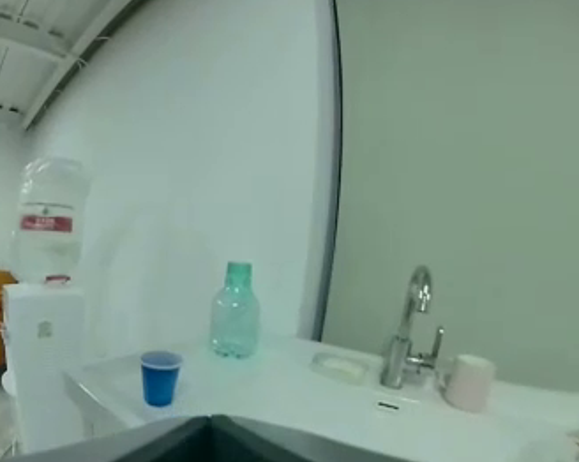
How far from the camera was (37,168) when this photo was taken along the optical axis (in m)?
0.67

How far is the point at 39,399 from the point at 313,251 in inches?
42.87

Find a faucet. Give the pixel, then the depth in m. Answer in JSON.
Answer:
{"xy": [396, 362], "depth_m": 0.521}

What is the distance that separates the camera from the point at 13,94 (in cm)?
203.7

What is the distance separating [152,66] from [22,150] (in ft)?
10.21

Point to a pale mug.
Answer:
[468,383]

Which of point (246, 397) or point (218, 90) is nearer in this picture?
point (246, 397)

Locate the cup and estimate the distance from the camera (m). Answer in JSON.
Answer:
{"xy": [159, 380], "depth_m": 0.317}

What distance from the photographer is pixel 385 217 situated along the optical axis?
2.589 feet

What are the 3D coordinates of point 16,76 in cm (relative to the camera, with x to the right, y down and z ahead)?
(-275.0, -193.5, 180.3)

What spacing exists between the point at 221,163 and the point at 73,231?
616 millimetres

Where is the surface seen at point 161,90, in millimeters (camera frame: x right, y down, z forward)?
(-559, -696, 1126)

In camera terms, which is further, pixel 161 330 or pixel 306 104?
pixel 161 330

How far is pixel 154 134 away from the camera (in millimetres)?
1101

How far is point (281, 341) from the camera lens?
2.227 ft

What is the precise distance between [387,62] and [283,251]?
71.4cm

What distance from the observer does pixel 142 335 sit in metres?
0.96

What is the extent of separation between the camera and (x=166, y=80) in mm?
1124

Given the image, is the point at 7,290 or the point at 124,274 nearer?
the point at 7,290

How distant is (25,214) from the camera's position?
636 millimetres
